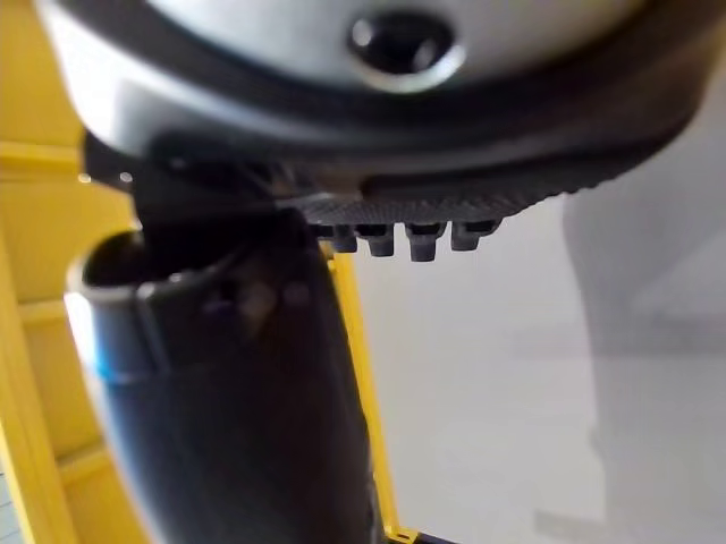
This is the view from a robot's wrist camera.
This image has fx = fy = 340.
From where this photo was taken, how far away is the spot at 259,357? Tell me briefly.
The z-distance from the camera to the spot at 259,357 is 2.1 in.

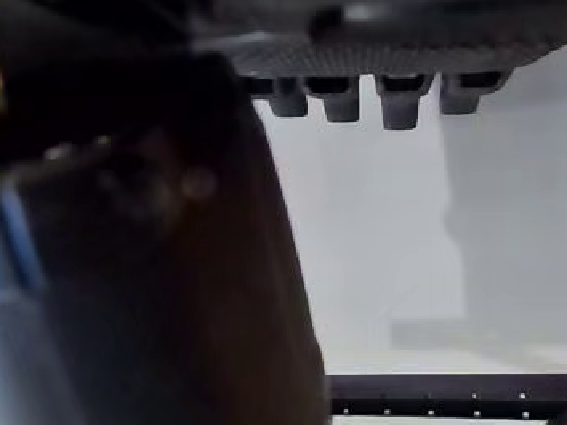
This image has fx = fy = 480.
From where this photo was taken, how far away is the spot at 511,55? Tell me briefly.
The z-distance from the camera to the spot at 511,55 is 3.2 in.

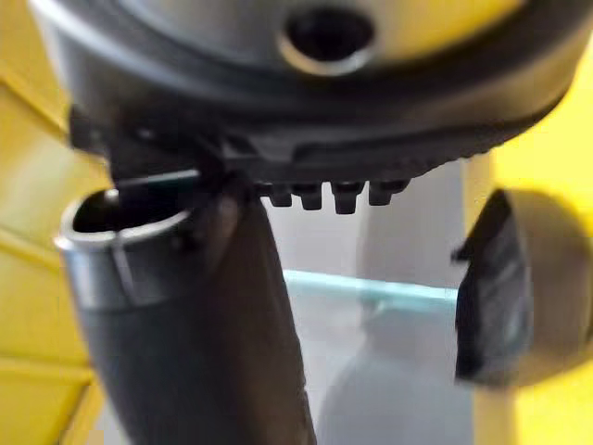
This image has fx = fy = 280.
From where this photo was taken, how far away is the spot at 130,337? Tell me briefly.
The z-distance from the camera to the spot at 130,337 is 2.4 in.

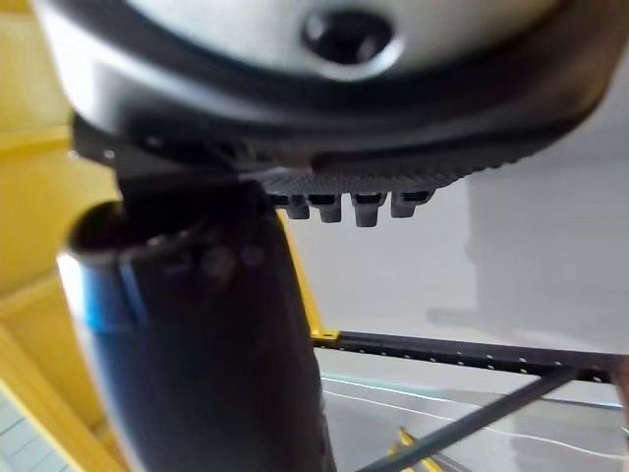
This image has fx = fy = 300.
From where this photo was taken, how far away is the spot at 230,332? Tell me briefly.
The z-distance from the camera to the spot at 230,332 is 1.9 in.

